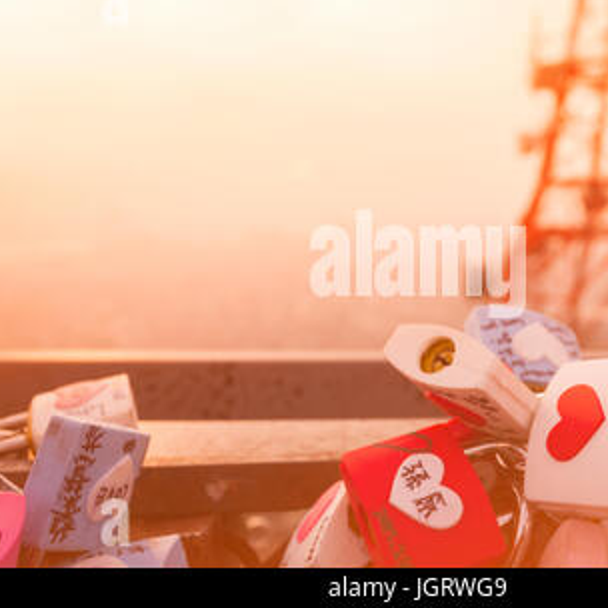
Find the depth of the blue padlock near (525, 343). Use a full sentence.

The camera is separated from the blue padlock near (525, 343) by 33.4 centimetres.

Could you check if the white padlock near (603, 439) is closer to the camera than 11 centimetres?

Nope.

How much is the distance from the blue padlock near (525, 343) to the heart-shaped padlock near (423, 503)? Use a full sentence.

As the crow flies, the blue padlock near (525, 343) to the heart-shaped padlock near (423, 503) is 9.2 centimetres.

